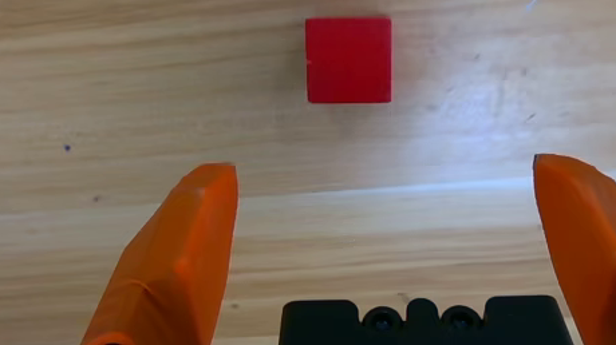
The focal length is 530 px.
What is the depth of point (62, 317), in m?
0.33
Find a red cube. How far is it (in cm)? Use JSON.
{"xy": [347, 50], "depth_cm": 24.5}
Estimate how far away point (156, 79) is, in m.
0.29
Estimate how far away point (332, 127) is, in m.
0.30
